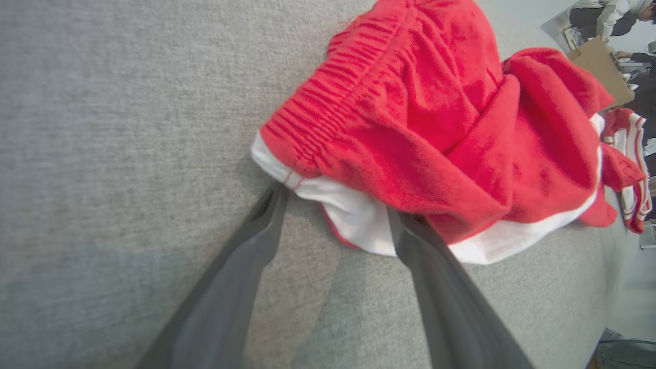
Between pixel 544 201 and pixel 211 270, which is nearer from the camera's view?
pixel 211 270

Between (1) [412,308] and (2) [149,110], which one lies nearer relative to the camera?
(2) [149,110]

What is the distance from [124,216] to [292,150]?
2.15 inches

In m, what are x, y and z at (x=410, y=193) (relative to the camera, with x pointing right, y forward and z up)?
(0.025, 0.074, -0.005)

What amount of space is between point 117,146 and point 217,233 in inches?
1.64

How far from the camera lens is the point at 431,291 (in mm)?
66

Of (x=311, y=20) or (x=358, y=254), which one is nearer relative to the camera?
(x=358, y=254)

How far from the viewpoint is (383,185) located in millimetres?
73

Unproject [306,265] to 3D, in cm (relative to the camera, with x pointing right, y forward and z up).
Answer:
(-0.8, 9.5, -3.4)

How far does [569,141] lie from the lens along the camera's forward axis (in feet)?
0.372

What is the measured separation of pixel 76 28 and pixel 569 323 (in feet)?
1.137

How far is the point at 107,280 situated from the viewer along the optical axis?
0.222 feet

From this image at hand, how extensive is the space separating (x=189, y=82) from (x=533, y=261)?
0.768 ft

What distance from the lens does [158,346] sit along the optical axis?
51mm

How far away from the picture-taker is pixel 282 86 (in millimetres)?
111

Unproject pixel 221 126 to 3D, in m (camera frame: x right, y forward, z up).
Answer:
(-0.040, 0.094, 0.019)

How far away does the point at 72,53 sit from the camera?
7.7cm

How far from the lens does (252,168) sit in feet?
0.311

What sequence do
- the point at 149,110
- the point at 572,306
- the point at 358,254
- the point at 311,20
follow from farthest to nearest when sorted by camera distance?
the point at 572,306, the point at 311,20, the point at 358,254, the point at 149,110

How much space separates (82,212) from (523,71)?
198mm

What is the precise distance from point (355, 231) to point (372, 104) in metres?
0.049

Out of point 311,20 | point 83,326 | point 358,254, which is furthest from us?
point 311,20

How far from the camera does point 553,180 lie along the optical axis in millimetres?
110
